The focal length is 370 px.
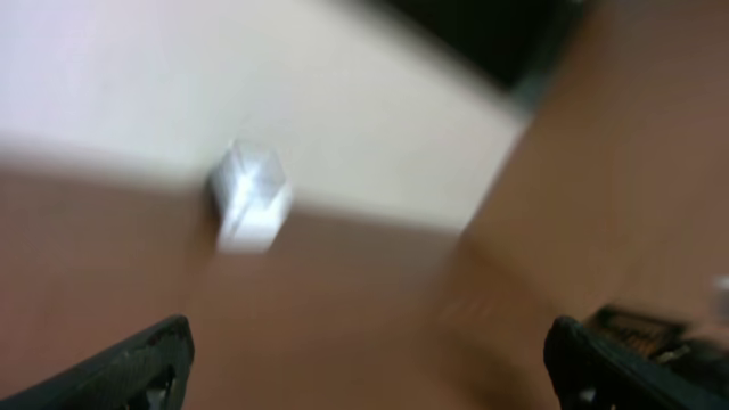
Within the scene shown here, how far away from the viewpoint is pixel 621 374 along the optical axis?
68 millimetres

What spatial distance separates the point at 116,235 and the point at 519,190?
3.100ft

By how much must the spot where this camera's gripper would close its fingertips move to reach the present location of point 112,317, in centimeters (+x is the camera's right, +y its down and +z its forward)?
(-20.9, 5.8, 20.7)

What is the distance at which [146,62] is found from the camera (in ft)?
1.616

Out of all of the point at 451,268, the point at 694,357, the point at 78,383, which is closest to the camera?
the point at 78,383

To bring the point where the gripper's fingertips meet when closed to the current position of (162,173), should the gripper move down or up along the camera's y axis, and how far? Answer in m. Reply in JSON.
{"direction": "up", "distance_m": 0.080}

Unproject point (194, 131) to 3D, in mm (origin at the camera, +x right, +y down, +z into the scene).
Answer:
(-269, -116, 573)

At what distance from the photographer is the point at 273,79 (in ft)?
1.952

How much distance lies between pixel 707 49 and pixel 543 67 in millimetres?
314

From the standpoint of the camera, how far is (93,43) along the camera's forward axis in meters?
0.453

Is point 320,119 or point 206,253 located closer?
point 206,253

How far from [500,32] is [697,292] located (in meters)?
0.676

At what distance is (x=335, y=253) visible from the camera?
22.66 inches

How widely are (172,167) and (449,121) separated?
0.589 meters

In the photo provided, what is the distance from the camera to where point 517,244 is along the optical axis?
40.15 inches

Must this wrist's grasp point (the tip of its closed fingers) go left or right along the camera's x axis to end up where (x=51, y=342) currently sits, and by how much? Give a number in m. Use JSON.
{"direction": "left", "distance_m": 0.226}

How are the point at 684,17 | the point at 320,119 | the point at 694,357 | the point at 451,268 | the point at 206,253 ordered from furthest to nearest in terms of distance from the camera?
the point at 684,17, the point at 451,268, the point at 320,119, the point at 206,253, the point at 694,357

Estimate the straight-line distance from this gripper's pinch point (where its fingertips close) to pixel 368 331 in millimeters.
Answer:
369

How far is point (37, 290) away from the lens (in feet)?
0.955

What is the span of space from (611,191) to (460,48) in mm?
496

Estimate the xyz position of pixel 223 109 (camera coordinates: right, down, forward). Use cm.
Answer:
(-22.5, -15.1, 58.0)

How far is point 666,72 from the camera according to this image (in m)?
0.812

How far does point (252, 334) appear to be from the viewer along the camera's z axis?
1.172 ft

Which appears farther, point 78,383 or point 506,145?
point 506,145

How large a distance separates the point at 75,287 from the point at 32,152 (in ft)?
0.786

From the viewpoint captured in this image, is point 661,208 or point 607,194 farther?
point 607,194

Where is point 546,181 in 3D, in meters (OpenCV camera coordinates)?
(0.477, -0.064, 0.981)
